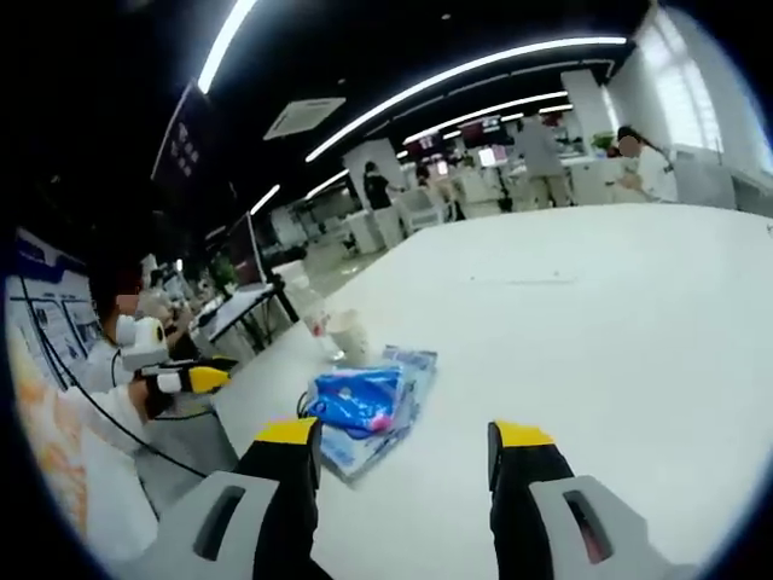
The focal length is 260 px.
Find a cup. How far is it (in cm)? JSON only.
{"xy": [344, 329], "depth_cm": 43.4}
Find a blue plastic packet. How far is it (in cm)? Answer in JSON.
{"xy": [355, 399], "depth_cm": 33.2}
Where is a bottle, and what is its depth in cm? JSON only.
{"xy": [307, 301], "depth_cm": 46.1}
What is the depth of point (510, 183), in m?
3.235
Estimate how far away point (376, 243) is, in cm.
442.3
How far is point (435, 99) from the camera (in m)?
4.085
